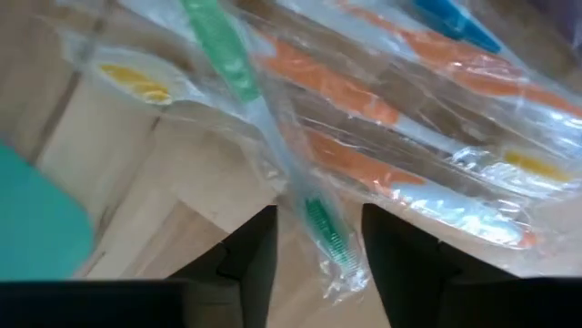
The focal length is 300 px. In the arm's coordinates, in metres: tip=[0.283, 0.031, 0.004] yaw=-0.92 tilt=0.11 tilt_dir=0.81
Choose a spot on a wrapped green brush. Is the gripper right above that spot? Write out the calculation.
Wrapped green brush: pixel (314, 223)
Where the gripper would land: (322, 200)
Error right in the picture: about -0.003 m
Error up in the picture: about -0.011 m
Picture right, in the arm's axes = (cos(yaw), sin(yaw)) = (cos(-0.92), sin(-0.92)) = (0.606, -0.796)
Picture up, in the arm's axes = (-sin(yaw), cos(yaw)) = (0.796, 0.606)
Move = error right * picture right + error up * picture up = -0.003 * (0.606, -0.796) + (-0.011) * (0.796, 0.606) = (-0.011, -0.004) m
Goal = tip + move = (0.283, 0.031) + (-0.011, -0.004) = (0.272, 0.027) m
Distance to move = sqrt((-0.011)^2 + (-0.004)^2) = 0.012 m
Lined up (within 0.02 m)? 0.012 < 0.02, so yes
